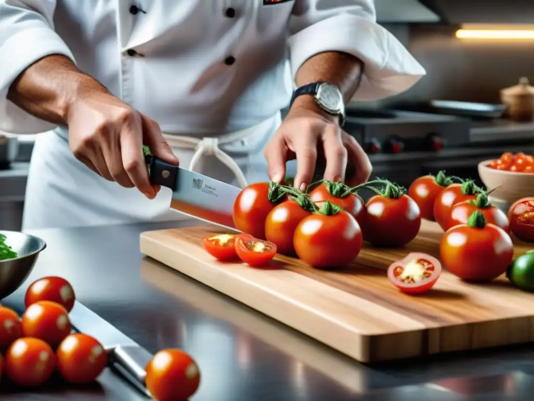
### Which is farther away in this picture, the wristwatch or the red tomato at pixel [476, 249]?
wristwatch

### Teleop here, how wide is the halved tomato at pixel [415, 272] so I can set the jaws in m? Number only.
0.05

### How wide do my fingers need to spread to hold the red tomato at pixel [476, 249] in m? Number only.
0.07

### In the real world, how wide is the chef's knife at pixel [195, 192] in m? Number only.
0.05

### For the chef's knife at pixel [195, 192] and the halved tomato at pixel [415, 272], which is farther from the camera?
chef's knife

